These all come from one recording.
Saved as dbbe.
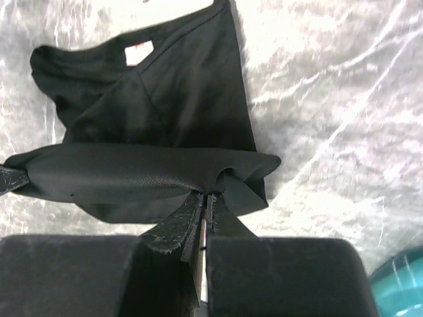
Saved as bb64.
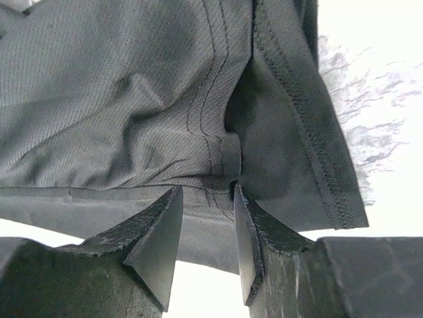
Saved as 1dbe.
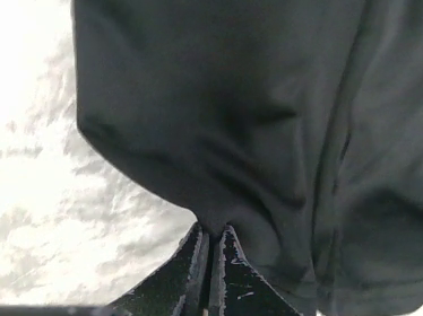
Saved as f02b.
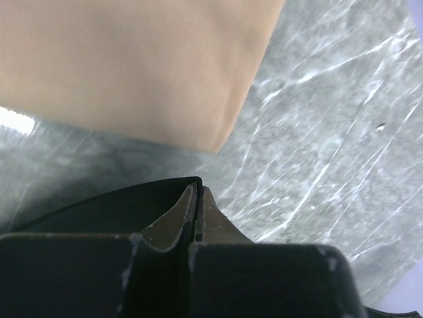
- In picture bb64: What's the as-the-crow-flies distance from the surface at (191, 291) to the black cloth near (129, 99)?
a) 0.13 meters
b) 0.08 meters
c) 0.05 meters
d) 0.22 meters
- d)
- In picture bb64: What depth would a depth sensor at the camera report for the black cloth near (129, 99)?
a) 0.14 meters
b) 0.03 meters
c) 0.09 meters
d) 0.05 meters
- a)
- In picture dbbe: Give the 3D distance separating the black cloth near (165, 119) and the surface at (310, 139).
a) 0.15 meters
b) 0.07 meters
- a)
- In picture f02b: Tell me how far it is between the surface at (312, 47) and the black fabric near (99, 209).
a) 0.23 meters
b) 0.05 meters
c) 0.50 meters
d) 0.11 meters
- a)
